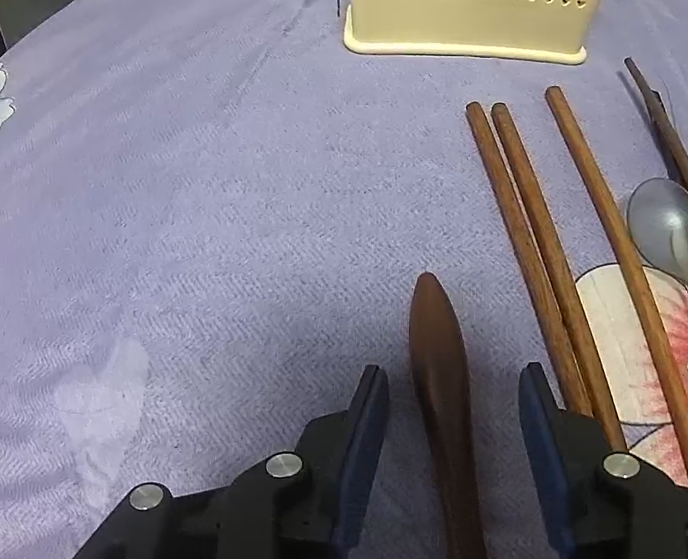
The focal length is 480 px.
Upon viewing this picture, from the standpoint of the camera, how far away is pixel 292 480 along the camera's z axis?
0.250ft

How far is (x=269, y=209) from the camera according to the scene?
16.7 centimetres

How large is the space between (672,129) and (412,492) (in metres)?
0.195

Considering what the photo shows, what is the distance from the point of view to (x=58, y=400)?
0.132m

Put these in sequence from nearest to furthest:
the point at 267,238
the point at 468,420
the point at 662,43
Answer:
the point at 468,420, the point at 267,238, the point at 662,43

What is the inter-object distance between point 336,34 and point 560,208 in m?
0.153

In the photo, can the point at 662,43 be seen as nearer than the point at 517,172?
No

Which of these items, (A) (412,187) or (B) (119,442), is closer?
(B) (119,442)

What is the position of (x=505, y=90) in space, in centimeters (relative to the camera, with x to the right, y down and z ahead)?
(7.3, -8.9, 20.0)

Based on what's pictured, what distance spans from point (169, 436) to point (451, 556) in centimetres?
8.3

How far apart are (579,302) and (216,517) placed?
12.2 cm

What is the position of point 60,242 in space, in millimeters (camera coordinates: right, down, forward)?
(-116, -13, 166)

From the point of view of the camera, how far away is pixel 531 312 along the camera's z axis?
0.139 metres

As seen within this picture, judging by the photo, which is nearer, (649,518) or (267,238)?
(649,518)

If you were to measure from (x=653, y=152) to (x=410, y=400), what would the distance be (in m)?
0.160

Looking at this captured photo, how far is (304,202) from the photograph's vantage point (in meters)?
0.167

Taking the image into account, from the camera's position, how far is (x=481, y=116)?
0.183m

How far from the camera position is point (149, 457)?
122mm

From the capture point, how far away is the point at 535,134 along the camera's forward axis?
0.183 meters

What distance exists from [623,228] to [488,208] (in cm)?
5.1

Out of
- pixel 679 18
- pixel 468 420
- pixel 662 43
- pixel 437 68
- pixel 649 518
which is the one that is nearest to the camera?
pixel 649 518

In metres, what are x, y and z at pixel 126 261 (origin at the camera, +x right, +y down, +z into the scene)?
(-0.079, -0.005, 0.159)

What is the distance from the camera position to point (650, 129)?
18.5 cm
